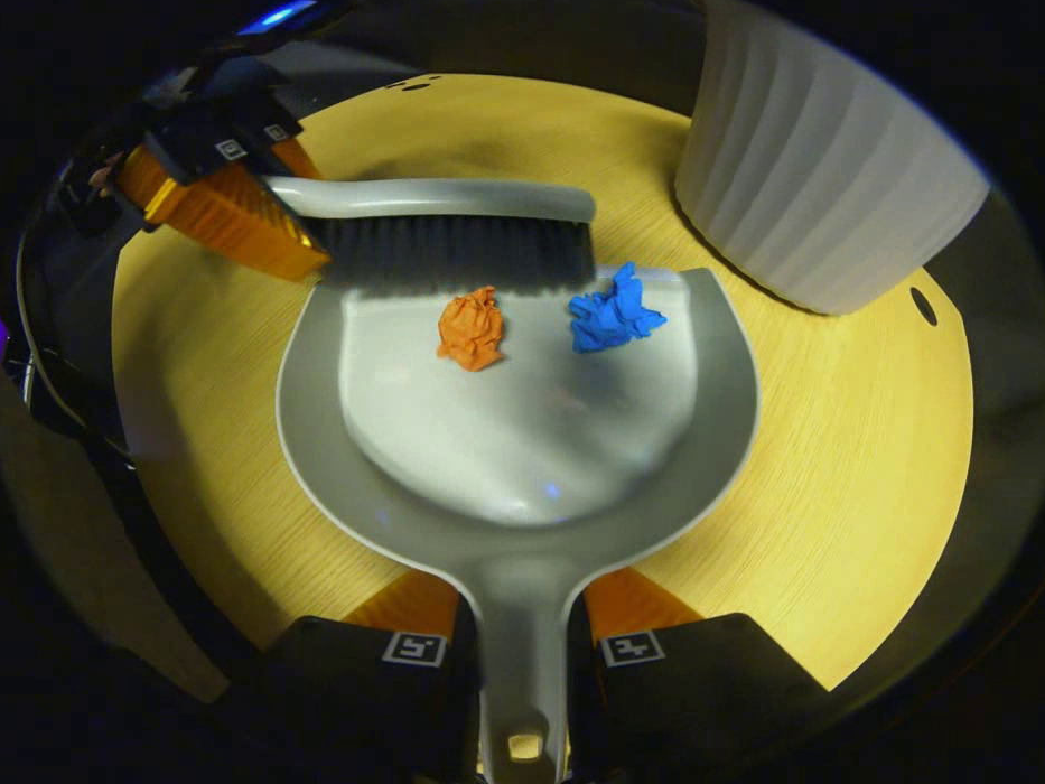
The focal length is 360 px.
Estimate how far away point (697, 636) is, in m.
0.062
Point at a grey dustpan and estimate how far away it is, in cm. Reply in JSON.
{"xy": [519, 426], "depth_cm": 17.9}
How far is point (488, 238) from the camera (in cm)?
16.4
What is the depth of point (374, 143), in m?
0.258
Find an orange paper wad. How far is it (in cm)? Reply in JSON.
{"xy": [473, 327], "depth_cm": 17.9}
